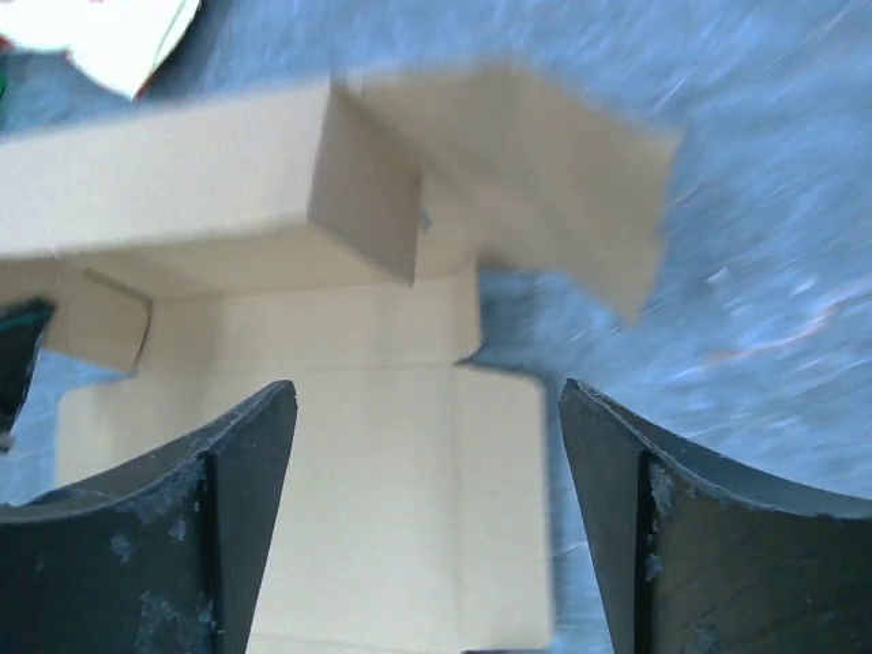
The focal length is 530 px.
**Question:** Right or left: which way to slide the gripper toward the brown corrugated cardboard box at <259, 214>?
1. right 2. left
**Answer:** 2

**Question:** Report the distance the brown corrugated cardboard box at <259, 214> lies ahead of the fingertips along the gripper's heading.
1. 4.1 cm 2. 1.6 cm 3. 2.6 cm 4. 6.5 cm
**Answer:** 4

